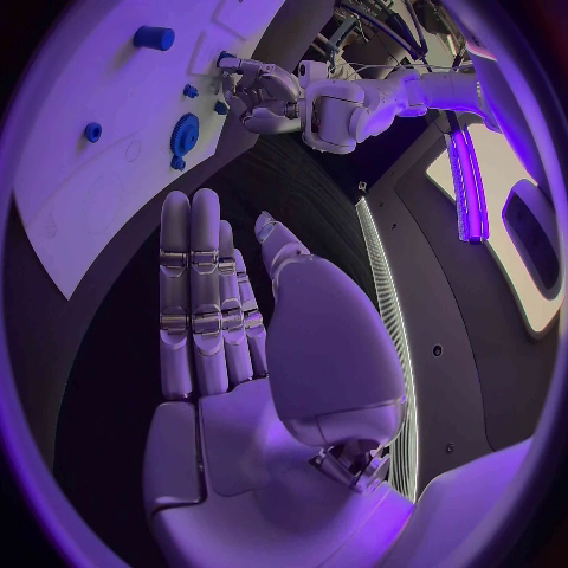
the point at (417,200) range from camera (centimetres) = 146.1
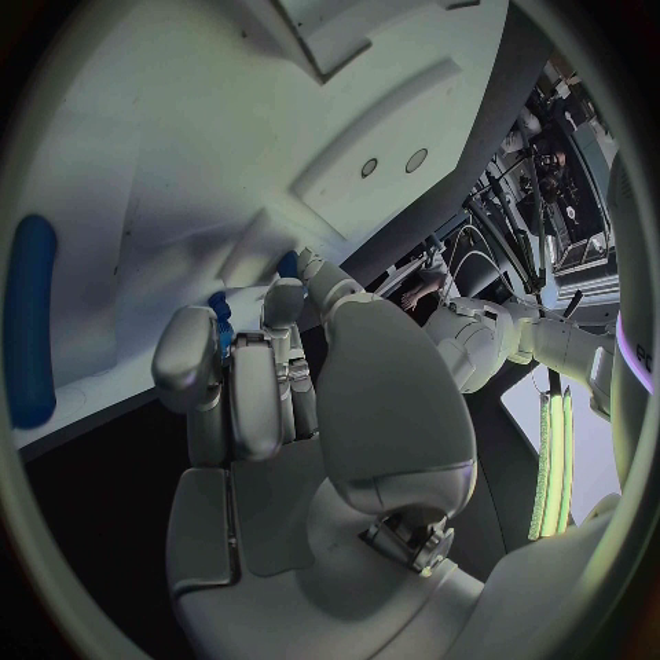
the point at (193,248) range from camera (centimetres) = 7.5
